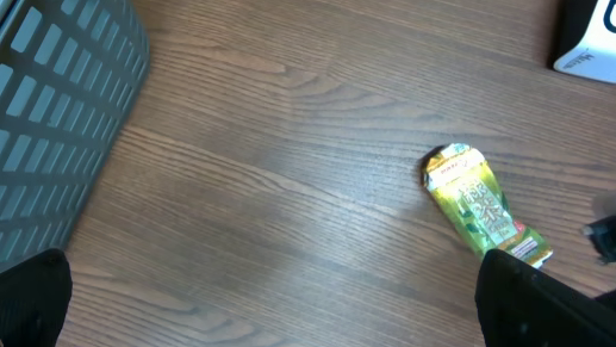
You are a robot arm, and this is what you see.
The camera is 43.7 cm above the tabletop.
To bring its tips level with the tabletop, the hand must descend 33.7 cm.
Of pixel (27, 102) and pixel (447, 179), pixel (447, 179) is lower.
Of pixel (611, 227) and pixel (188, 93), pixel (188, 93) is lower.
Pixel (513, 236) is 4.2 cm above the tabletop.
